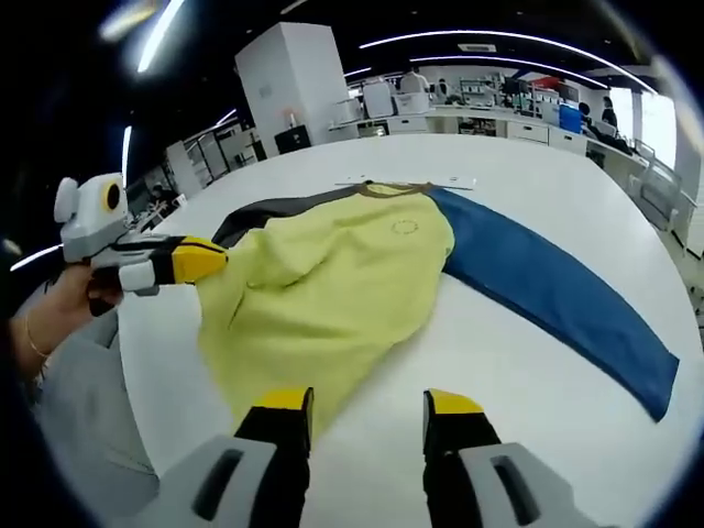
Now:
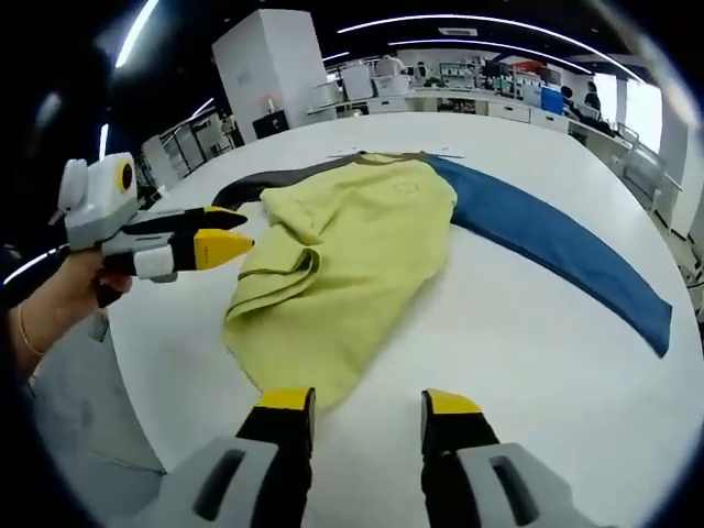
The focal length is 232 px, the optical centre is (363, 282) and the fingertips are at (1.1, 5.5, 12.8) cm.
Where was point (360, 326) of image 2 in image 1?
[332, 379]
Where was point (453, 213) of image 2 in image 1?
[446, 262]
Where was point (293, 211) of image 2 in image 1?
[284, 253]
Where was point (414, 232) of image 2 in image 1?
[401, 283]
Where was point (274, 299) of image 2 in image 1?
[256, 340]
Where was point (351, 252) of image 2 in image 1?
[335, 301]
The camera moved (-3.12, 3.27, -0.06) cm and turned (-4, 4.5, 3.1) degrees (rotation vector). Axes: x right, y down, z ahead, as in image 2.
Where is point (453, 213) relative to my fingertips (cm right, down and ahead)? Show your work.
In image 1: (446, 262)
Lens distortion: too large to triangulate
Depth ≈ 22.6 cm
Right of the camera ≈ 9.6 cm
Down from the camera ≈ -7.3 cm
From the fingertips = (right, down, depth) - fingertips = (9.6, -7.3, 22.6) - (1.1, 5.5, 12.8) = (8.5, -12.8, 9.8) cm
Between the fingers? no
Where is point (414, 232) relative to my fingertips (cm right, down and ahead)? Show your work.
In image 1: (401, 283)
Lens distortion: small
Without the rotation = (401, 283) rotated by (4, -4.5, -3.1) degrees = (382, 265)
Parallax in y = 265 - 232 = 33 px
Pixels from centre = 265 - 282 = -17 px
Depth = (focal length · move down - pixels from centre · move ahead) / parallax = (232 · 3.27 - (-17) · (-0.06)) / 33 = (758.64 - 1.02) / 33 = 757.62 / 33 = 23.0 cm
Right of the camera ≈ 5.2 cm
Down from the camera ≈ -5.1 cm
From the fingertips = (right, down, depth) - fingertips = (5.2, -5.1, 23.0) - (1.1, 5.5, 12.8) = (4.1, -10.6, 10.2) cm
Between the fingers? no
